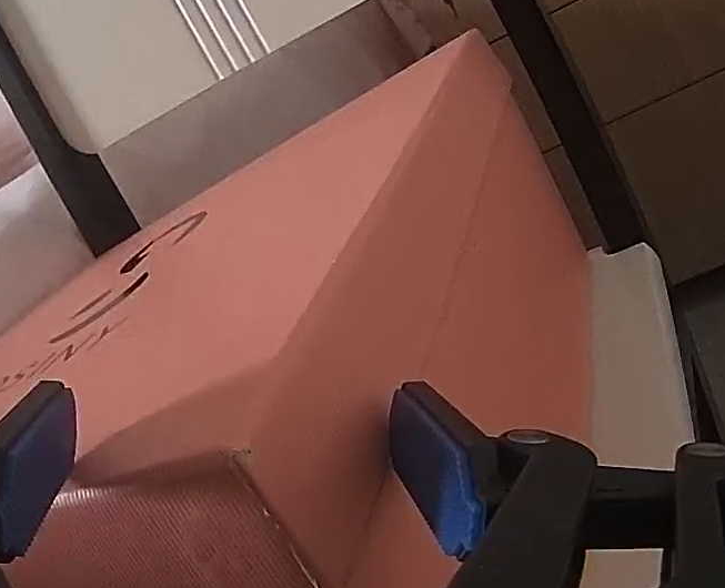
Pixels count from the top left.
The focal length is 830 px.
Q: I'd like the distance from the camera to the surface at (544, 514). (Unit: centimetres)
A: Close to 8.3 centimetres.
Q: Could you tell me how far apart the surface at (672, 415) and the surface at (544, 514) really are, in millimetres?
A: About 256 millimetres.
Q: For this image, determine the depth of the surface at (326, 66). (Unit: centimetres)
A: The depth is 89.7 centimetres.
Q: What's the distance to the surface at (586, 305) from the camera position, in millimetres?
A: Approximately 388 millimetres.
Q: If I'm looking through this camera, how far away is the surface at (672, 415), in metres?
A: The surface at (672, 415) sits about 0.314 metres away.
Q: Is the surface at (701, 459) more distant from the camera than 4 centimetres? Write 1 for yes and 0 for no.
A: 1
